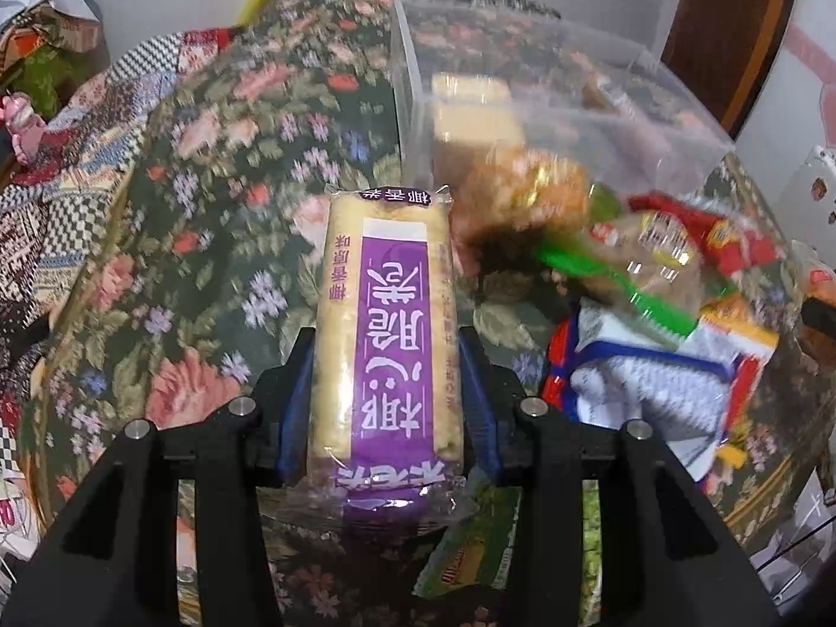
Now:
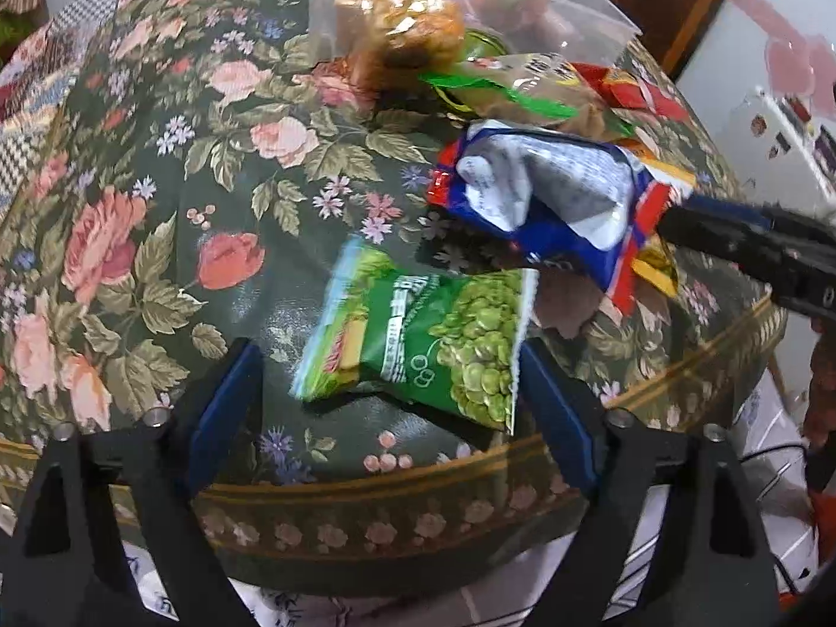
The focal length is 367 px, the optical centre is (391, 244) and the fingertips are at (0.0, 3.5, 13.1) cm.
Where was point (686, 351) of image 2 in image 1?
[738, 503]
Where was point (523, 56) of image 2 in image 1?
[638, 222]
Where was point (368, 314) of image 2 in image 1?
[486, 542]
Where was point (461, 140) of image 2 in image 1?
[571, 328]
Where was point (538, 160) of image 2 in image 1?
[654, 403]
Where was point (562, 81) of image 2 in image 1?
[676, 260]
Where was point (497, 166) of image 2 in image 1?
[611, 388]
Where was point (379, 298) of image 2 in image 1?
[497, 526]
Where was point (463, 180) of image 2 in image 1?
[575, 392]
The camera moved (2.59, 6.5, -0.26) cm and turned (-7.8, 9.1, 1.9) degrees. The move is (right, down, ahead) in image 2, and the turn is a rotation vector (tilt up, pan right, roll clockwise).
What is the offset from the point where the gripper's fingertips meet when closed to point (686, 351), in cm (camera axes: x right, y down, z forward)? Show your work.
Match in image 1: (738, 503)
Lens distortion: too large to triangulate
Estimated depth ≈ 13.7 cm
Right of the camera ≈ 15.2 cm
Down from the camera ≈ 5.5 cm
Offset = (right, down, depth) − fingertips = (15.2, 5.5, 13.7) − (0.0, 3.5, 13.1) = (15.2, 2.0, 0.6) cm
Between the fingers? no
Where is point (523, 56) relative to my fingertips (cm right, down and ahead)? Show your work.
Match in image 1: (638, 222)
Lens distortion: too large to triangulate
Estimated depth ≈ 16.8 cm
Right of the camera ≈ 7.0 cm
Down from the camera ≈ -10.0 cm
Offset = (right, down, depth) − fingertips = (7.0, -10.0, 16.8) − (0.0, 3.5, 13.1) = (7.0, -13.5, 3.7) cm
Between the fingers? no
